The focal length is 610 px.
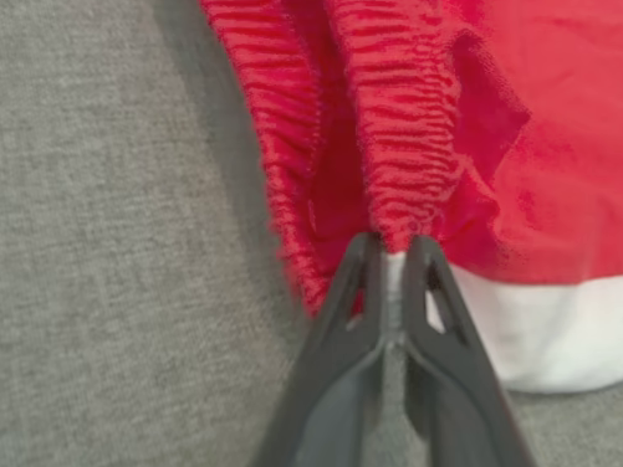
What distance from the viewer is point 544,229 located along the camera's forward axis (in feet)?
0.43

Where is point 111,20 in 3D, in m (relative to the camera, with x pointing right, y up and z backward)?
(-0.042, 0.045, -0.131)

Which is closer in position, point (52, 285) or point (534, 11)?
point (52, 285)

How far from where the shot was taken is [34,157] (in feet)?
0.36

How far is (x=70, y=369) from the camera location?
9.4 centimetres

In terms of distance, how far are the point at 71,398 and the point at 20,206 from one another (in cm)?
3.3

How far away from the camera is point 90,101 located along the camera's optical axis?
0.12 m

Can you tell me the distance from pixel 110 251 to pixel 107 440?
31 millimetres

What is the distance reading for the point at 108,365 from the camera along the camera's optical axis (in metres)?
0.10

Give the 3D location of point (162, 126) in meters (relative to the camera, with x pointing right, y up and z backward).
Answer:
(-0.029, 0.021, -0.120)

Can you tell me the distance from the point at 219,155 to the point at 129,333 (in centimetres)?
3.9

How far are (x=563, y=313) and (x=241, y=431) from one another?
70 mm

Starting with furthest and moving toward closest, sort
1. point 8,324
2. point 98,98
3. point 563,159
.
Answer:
point 563,159, point 98,98, point 8,324

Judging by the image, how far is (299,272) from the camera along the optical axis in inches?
4.24

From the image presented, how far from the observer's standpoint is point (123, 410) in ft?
0.30

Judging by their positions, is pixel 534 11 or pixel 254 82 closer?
pixel 254 82

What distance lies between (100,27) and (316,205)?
0.195 feet

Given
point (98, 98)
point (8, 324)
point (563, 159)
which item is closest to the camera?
point (8, 324)

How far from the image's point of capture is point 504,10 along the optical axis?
0.551 ft

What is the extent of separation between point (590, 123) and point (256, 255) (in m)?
0.10

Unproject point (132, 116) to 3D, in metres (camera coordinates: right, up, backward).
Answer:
(-0.034, 0.023, -0.120)

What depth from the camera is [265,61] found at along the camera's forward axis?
0.405 feet

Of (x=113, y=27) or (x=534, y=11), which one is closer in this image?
(x=113, y=27)
